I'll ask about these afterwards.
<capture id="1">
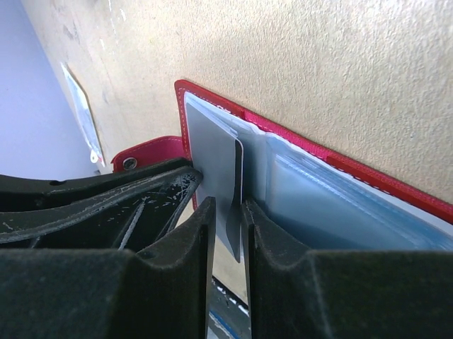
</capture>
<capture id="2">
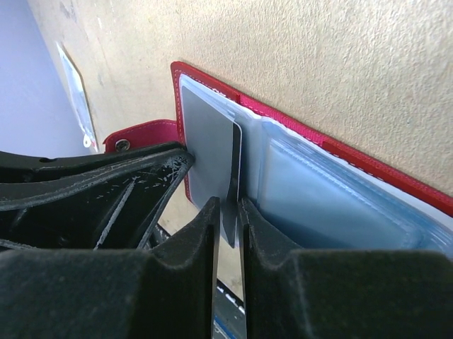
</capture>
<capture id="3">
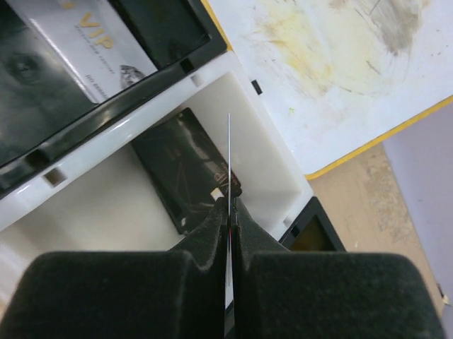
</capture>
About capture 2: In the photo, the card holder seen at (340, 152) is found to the right of the gripper.
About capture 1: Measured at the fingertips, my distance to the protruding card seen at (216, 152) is 28 millimeters.
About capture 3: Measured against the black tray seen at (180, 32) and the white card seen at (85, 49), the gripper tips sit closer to the black tray.
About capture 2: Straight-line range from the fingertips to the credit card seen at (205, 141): 35 millimeters.
